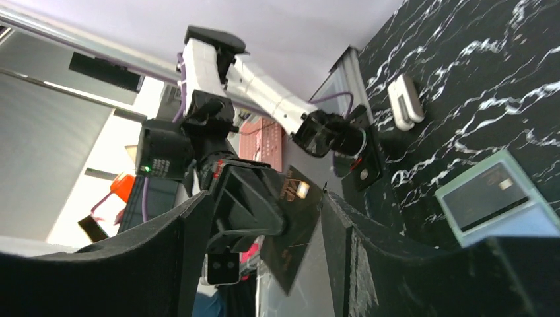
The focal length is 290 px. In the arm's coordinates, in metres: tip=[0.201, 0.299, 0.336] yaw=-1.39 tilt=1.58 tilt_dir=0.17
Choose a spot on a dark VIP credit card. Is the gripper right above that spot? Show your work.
Dark VIP credit card: at (284, 247)
Where the gripper would land: right of the image
Error right in the image ~ -0.064 m
Error up in the image ~ 0.005 m
Image right, in the arm's axes = (cos(yaw), sin(yaw)) = (cos(-1.39), sin(-1.39)) = (0.180, -0.984)
Image up, in the arm's axes = (-sin(yaw), cos(yaw)) = (0.984, 0.180)
Move = error right * image right + error up * image up = -0.064 * (0.180, -0.984) + 0.005 * (0.984, 0.180) = (-0.007, 0.064) m
New position = tip + move = (0.201, 0.299) + (-0.007, 0.064) = (0.194, 0.363) m
Length of the move = sqrt((-0.007)**2 + 0.064**2) = 0.064 m
Lined up (within 0.02 m)? 0.064 >= 0.02, so no
